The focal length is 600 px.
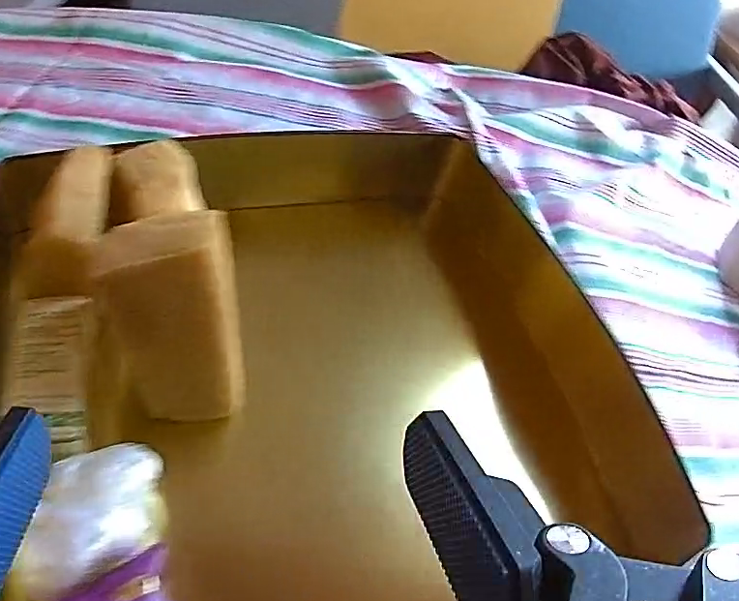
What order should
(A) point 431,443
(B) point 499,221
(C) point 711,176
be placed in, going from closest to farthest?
(A) point 431,443 → (B) point 499,221 → (C) point 711,176

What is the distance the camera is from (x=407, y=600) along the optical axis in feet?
0.72

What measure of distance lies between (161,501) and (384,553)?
0.309 ft

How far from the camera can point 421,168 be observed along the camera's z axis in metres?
0.37

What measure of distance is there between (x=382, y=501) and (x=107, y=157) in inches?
7.86

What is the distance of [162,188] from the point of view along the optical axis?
0.25 meters

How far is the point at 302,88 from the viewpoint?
1.514ft

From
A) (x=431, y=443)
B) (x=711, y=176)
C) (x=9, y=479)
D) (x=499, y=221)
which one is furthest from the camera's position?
(x=711, y=176)

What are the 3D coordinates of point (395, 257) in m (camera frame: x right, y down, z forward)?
(0.015, -0.025, 0.350)

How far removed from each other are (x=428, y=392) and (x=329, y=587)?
110 millimetres

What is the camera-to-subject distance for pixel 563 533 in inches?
3.24

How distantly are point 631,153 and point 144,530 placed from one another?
0.51m

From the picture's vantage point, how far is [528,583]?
7.6 cm

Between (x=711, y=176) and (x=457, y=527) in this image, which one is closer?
(x=457, y=527)

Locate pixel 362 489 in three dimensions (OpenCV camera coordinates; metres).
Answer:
(-0.001, 0.081, 0.250)

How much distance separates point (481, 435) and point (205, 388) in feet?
0.44

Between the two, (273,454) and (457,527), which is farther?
(273,454)

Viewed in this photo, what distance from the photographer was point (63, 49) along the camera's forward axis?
428 millimetres

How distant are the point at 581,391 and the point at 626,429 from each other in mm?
36

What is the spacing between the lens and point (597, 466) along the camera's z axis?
0.28 metres

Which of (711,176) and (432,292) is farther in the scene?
(711,176)

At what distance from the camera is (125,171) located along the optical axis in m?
0.25

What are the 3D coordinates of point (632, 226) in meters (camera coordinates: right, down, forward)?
(0.219, -0.055, 0.454)
